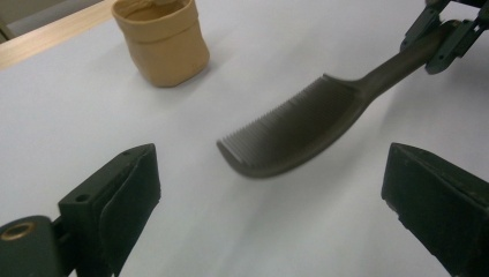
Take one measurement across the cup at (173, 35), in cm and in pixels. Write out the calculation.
Real size ≈ 7.2 cm
Endpoints: (129, 48), (200, 28)
Size in pixels = √((200 - 129)² + (48 - 28)²) = 74 px
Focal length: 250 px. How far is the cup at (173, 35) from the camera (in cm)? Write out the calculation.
Distance = focal length · real size / size in pixels = 250 · 7.2 / 74 = 24.3 cm
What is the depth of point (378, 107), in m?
0.265
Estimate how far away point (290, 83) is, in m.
0.284
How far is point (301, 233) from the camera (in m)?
0.187
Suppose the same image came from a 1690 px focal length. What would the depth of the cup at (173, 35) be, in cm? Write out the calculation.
Distance = focal length · real size / size in pixels = 1690 · 7.2 / 74 = 164.4 cm
